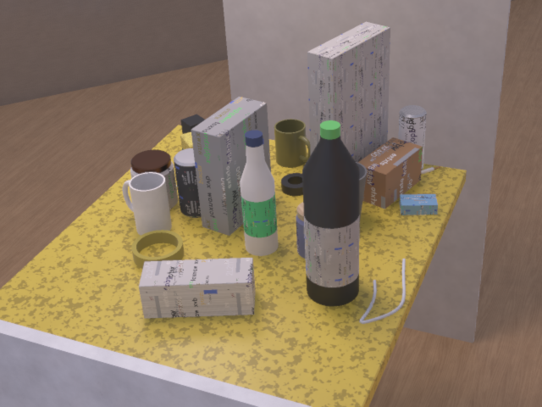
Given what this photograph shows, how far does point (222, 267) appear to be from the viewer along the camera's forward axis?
1339 mm

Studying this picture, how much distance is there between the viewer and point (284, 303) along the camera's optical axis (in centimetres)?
135.9

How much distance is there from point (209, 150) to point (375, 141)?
0.387 metres

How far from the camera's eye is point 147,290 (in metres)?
1.313

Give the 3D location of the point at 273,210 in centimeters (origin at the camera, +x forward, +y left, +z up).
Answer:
(143.7, -0.4, -1.3)

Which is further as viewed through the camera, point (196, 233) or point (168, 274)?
point (196, 233)

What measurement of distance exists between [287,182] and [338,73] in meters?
0.268

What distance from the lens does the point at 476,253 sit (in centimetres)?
214.7

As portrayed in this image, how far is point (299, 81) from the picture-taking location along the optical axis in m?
2.089

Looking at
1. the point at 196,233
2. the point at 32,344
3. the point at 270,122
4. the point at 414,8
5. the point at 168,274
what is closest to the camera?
the point at 32,344

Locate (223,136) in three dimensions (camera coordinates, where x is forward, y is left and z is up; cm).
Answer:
(142.9, 8.2, 11.6)

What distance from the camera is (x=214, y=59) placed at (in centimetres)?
409.7

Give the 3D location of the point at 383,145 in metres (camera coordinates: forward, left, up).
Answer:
(1.631, -0.223, 0.115)

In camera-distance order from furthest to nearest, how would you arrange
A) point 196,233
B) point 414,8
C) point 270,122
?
point 270,122 > point 414,8 > point 196,233

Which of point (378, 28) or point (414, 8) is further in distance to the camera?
point (414, 8)

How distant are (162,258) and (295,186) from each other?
13.08 inches

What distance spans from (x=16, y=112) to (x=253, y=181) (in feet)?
8.612

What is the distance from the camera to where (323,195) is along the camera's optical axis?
1.231 meters

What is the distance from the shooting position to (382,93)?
162.2 centimetres

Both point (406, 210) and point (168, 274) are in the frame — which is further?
point (406, 210)

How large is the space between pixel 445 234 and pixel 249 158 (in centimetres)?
92.7

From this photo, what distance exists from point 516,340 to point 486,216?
0.445 m

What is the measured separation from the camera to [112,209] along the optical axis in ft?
5.357
